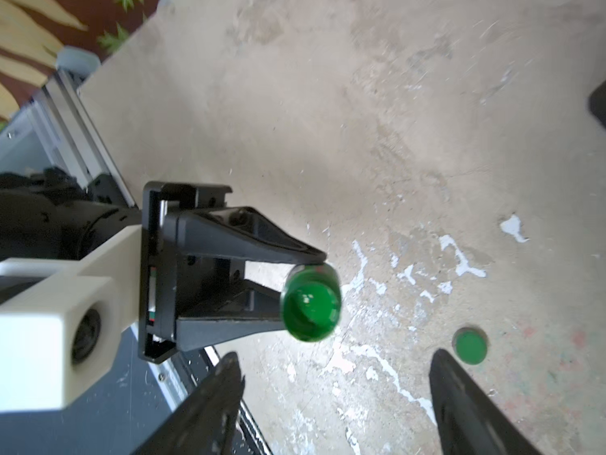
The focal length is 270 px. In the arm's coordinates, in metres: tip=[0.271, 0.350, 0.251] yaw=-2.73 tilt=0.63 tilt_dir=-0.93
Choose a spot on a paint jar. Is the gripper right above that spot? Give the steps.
Paint jar: at (310, 300)
Going straight down, the gripper lands at: (369, 287)
Gap right in the image ≈ -0.020 m
Gap up in the image ≈ 0.015 m, after correcting for the viewing angle (in raw pixels, the point is below the landing spot)
Image right, in the arm's axes = (cos(yaw), sin(yaw)) = (cos(-2.73), sin(-2.73)) = (-0.916, -0.400)
Image up, in the arm's axes = (-sin(yaw), cos(yaw)) = (0.400, -0.916)
Move = gap right · image right + gap up · image up = -0.020 · (-0.916, -0.400) + 0.015 · (0.400, -0.916) = (0.024, -0.006) m
Target = tip + move = (0.271, 0.350) + (0.024, -0.006) = (0.295, 0.344) m
Length of the move = √(0.024² + (-0.006)²) = 0.025 m
Lined up (within 0.02 m)? 0.025 ≥ 0.02, so no
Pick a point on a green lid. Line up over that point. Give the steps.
Green lid: at (470, 342)
Going straight down, the gripper lands at: (369, 287)
Gap right in the image ≈ 0.110 m
Gap up in the image ≈ -0.050 m
Image right, in the arm's axes = (cos(yaw), sin(yaw)) = (cos(-2.73), sin(-2.73)) = (-0.916, -0.400)
Image up, in the arm's axes = (-sin(yaw), cos(yaw)) = (0.400, -0.916)
Move = gap right · image right + gap up · image up = 0.110 · (-0.916, -0.400) + (-0.050) · (0.400, -0.916) = (-0.121, 0.002) m
Target = tip + move = (0.271, 0.350) + (-0.121, 0.002) = (0.150, 0.352) m
Length of the move = √((-0.121)² + 0.002²) = 0.121 m
Lined up before moving (within 0.02 m)? 0.121 ≥ 0.02, so no
